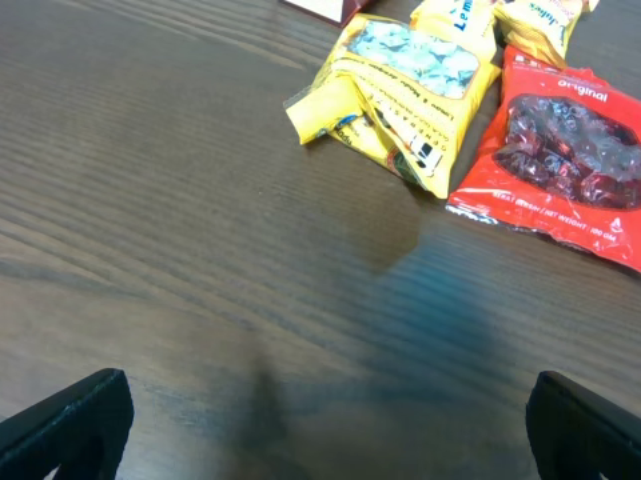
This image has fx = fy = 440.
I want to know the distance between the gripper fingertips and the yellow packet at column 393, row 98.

170 millimeters

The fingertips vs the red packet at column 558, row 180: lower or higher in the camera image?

lower

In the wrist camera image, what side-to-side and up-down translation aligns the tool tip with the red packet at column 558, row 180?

right 123 millimeters, up 0 millimeters

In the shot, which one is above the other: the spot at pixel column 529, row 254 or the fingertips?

the spot at pixel column 529, row 254

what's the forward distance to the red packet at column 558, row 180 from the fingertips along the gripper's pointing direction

148 millimeters

